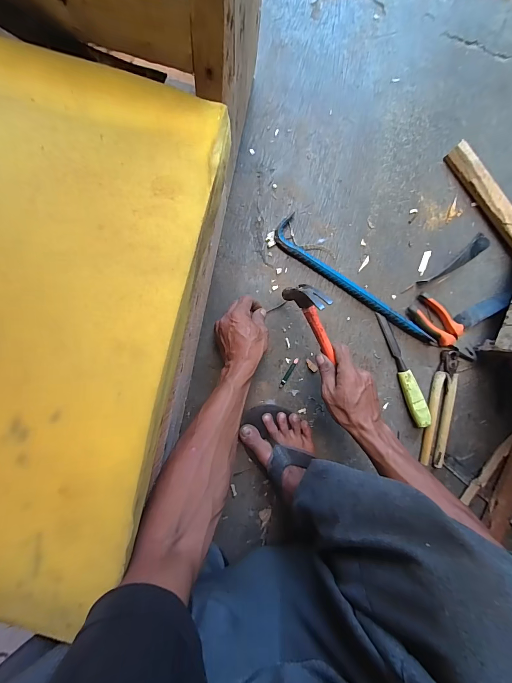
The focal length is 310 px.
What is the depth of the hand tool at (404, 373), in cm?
58.7
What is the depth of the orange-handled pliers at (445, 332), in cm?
58.7
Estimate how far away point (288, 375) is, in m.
0.57
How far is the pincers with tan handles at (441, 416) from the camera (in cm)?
60.0
